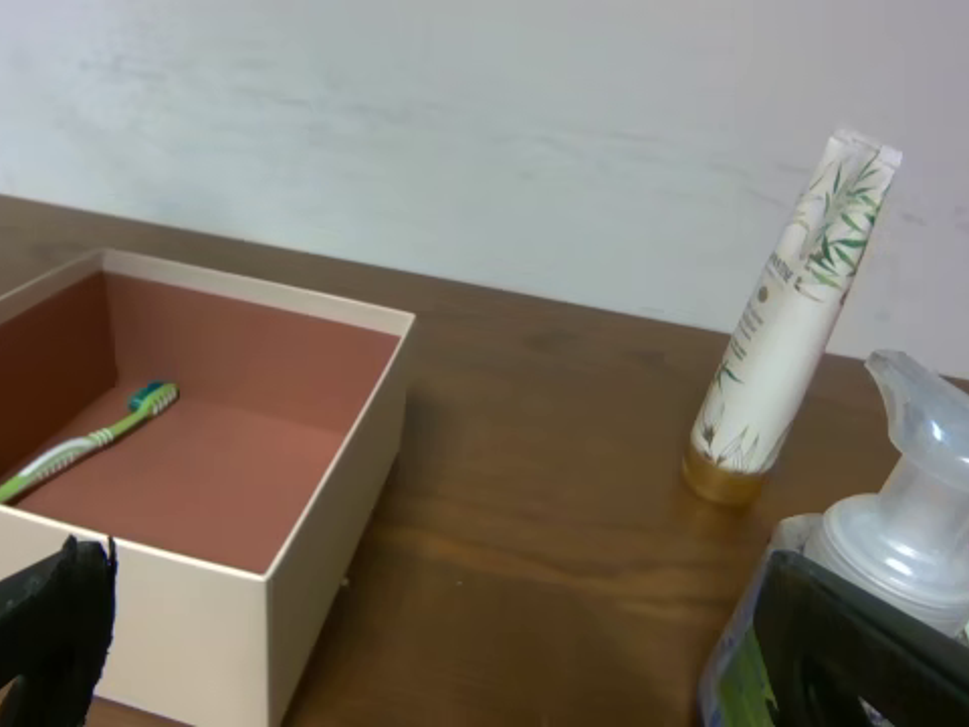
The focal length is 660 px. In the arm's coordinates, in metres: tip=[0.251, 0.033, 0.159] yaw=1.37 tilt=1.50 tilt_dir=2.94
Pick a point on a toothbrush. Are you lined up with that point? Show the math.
Toothbrush: pixel (158, 394)
Spot straight below the gripper: below the image
Offset right in the image ~ -0.155 m
Offset up in the image ~ 0.267 m
Image right, in the arm's axes = (cos(yaw), sin(yaw)) = (cos(1.37), sin(1.37)) = (0.199, 0.980)
Image up, in the arm's axes = (-sin(yaw), cos(yaw)) = (-0.980, 0.199)
Move = offset right * image right + offset up * image up = -0.155 * (0.199, 0.980) + 0.267 * (-0.980, 0.199) = (-0.293, -0.099) m
New position = tip + move = (0.251, 0.033) + (-0.293, -0.099) = (-0.042, -0.066) m
Distance to move = sqrt((-0.293)**2 + (-0.099)**2) = 0.309 m
Lined up (within 0.02 m)? 0.309 >= 0.02, so no
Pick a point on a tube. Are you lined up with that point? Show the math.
Tube: pixel (758, 384)
Spot straight below the gripper: below the image
Offset right in the image ~ 0.175 m
Offset up in the image ~ 0.228 m
Image right, in the arm's axes = (cos(yaw), sin(yaw)) = (cos(1.37), sin(1.37)) = (0.199, 0.980)
Image up, in the arm's axes = (-sin(yaw), cos(yaw)) = (-0.980, 0.199)
Move = offset right * image right + offset up * image up = 0.175 * (0.199, 0.980) + 0.228 * (-0.980, 0.199) = (-0.189, 0.217) m
New position = tip + move = (0.251, 0.033) + (-0.189, 0.217) = (0.062, 0.250) m
Distance to move = sqrt((-0.189)**2 + 0.217**2) = 0.288 m
Lined up (within 0.02 m)? 0.288 >= 0.02, so no
